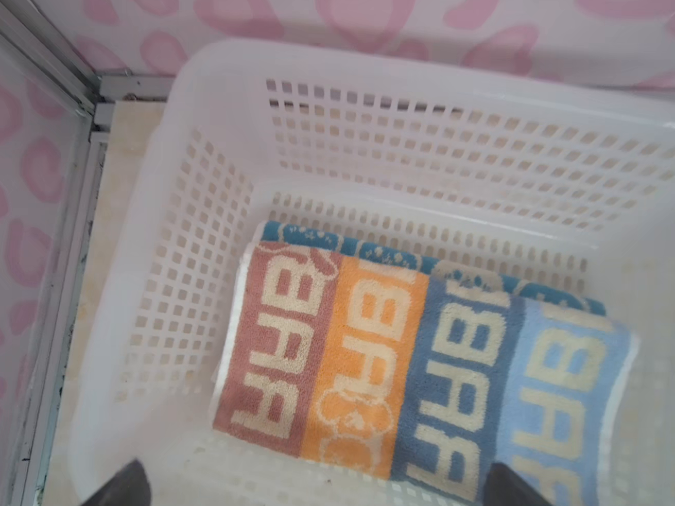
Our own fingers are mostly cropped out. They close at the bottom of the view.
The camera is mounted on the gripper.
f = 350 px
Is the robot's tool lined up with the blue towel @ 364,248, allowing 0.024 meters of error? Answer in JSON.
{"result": false}
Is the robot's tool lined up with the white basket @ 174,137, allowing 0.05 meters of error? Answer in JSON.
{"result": false}
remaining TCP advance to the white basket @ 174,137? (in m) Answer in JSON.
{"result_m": 0.159}
